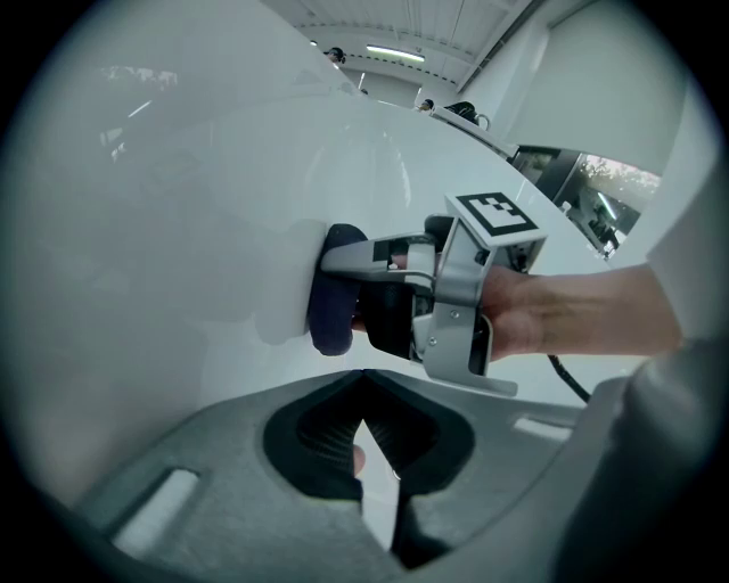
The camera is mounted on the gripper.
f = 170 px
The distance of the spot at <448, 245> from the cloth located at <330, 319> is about 11.9 centimeters.
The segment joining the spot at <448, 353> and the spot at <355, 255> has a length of 10.3 centimeters.
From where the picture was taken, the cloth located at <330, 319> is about 16.1 centimeters away.
